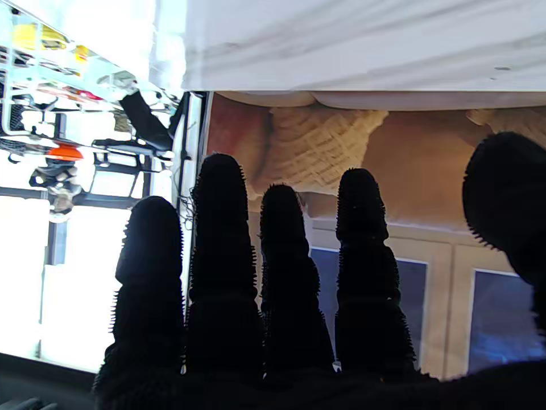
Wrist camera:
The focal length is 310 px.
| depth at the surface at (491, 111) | 483 millimetres. |
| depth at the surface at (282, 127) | 642 millimetres. |
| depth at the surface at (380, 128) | 555 millimetres. |
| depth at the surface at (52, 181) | 3133 millimetres. |
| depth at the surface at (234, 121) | 658 millimetres. |
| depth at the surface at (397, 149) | 541 millimetres. |
